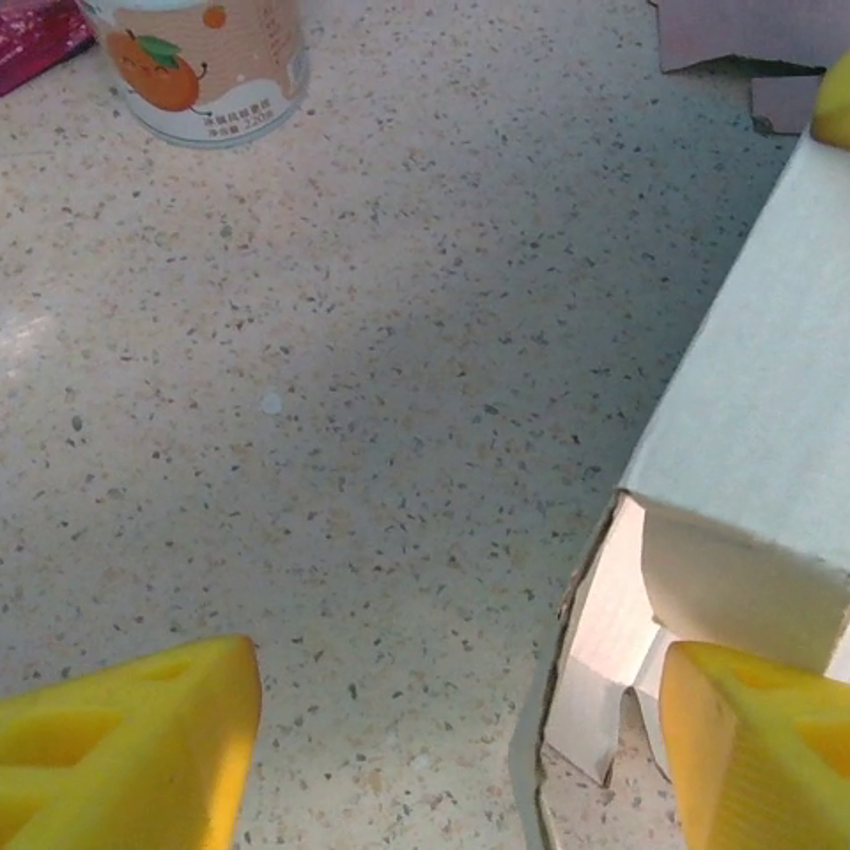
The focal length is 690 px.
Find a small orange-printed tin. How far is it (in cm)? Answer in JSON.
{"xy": [202, 62], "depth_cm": 22.9}
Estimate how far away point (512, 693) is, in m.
0.200
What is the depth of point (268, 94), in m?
0.254
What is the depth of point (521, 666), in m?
0.202
